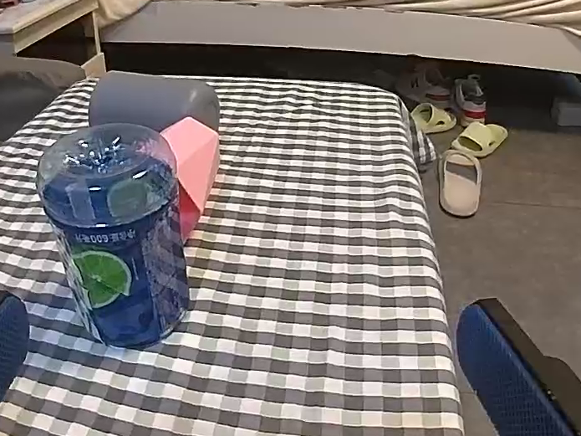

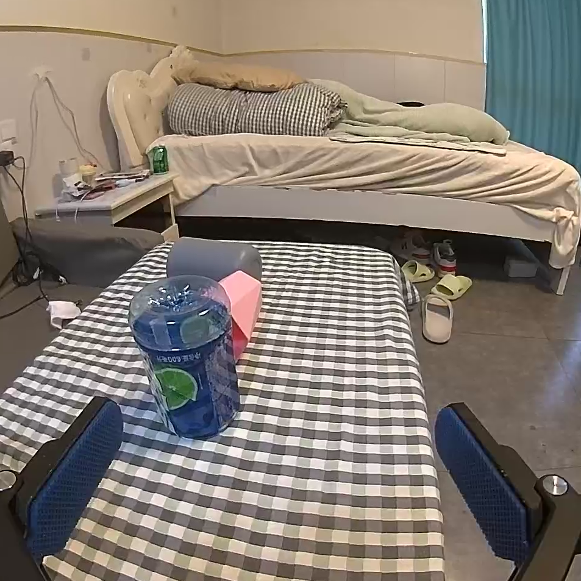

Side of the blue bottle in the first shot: left.
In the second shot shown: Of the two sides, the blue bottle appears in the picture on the left.
